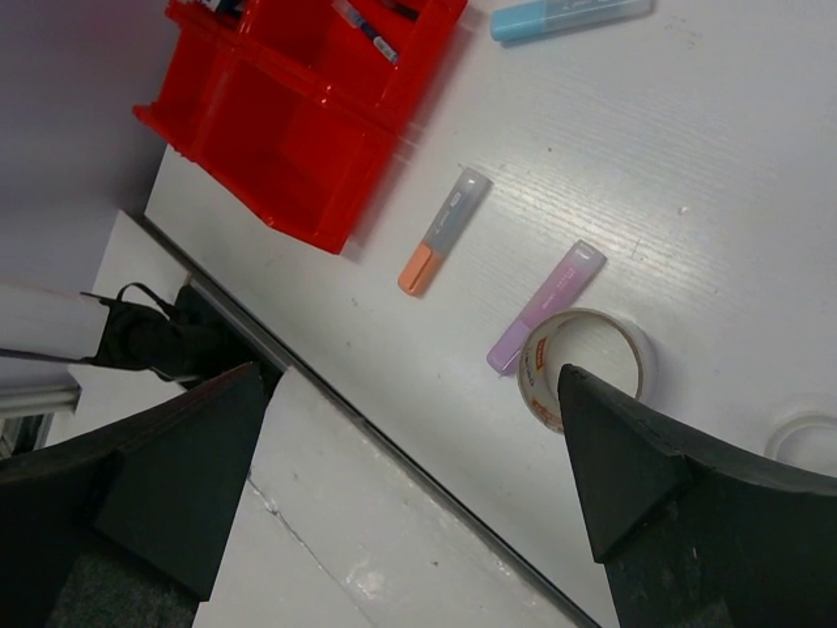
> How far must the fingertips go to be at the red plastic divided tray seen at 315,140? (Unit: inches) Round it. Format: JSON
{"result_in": 17}
